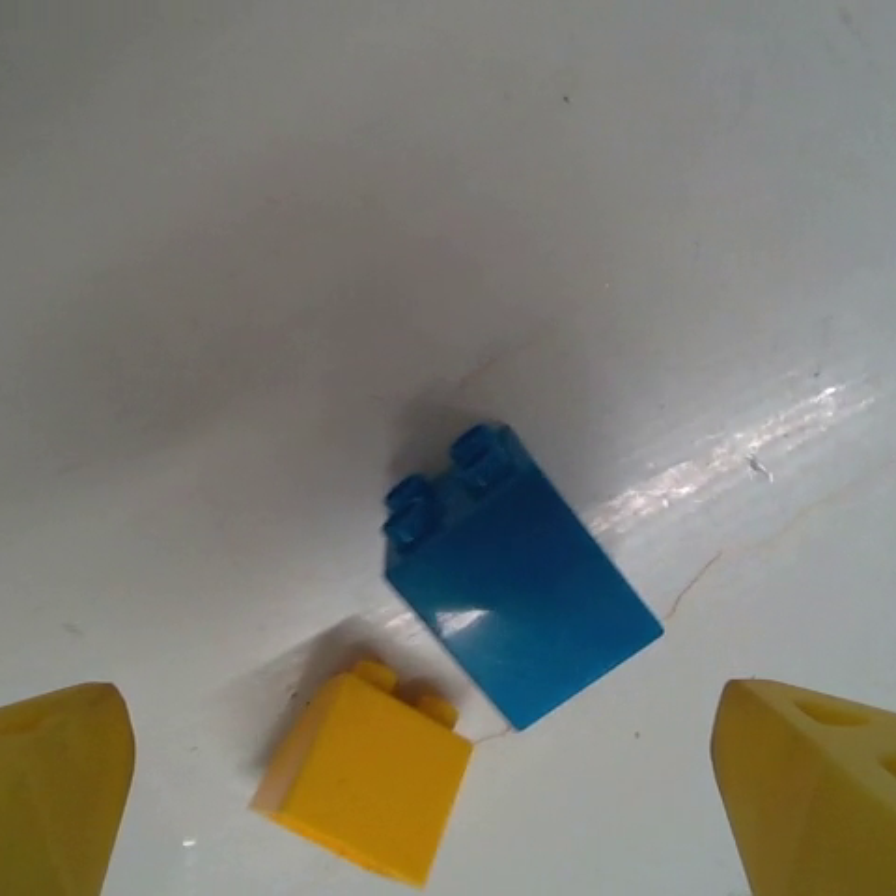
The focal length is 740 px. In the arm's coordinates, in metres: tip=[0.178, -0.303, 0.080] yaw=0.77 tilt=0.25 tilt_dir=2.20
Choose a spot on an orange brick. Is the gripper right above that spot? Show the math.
Orange brick: pixel (366, 775)
Where the gripper would land: (412, 619)
Offset right in the picture ≈ -0.009 m
Offset up in the picture ≈ -0.036 m
Picture right, in the arm's axes = (cos(yaw), sin(yaw)) = (cos(0.77), sin(0.77)) = (0.718, 0.696)
Picture up, in the arm's axes = (-sin(yaw), cos(yaw)) = (-0.696, 0.718)
Move = offset right · picture right + offset up · picture up = -0.009 · (0.718, 0.696) + (-0.036) · (-0.696, 0.718) = (0.019, -0.032) m
New position = tip + move = (0.178, -0.303) + (0.019, -0.032) = (0.197, -0.335) m
Distance to move = √(0.019² + (-0.032)²) = 0.037 m
Lined up (within 0.02 m)? 0.037 ≥ 0.02, so no
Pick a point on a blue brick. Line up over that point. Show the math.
Blue brick: pixel (519, 598)
Where the gripper would land: (412, 619)
Offset right in the picture ≈ 0.018 m
Offset up in the picture ≈ 0.004 m
Picture right, in the arm's axes = (cos(yaw), sin(yaw)) = (cos(0.77), sin(0.77)) = (0.718, 0.696)
Picture up, in the arm's axes = (-sin(yaw), cos(yaw)) = (-0.696, 0.718)
Move = offset right · picture right + offset up · picture up = 0.018 · (0.718, 0.696) + 0.004 · (-0.696, 0.718) = (0.010, 0.015) m
New position = tip + move = (0.178, -0.303) + (0.010, 0.015) = (0.188, -0.288) m
Distance to move = √(0.010² + 0.015²) = 0.018 m
Lined up before moving (within 0.02 m)? 0.018 < 0.02, so yes
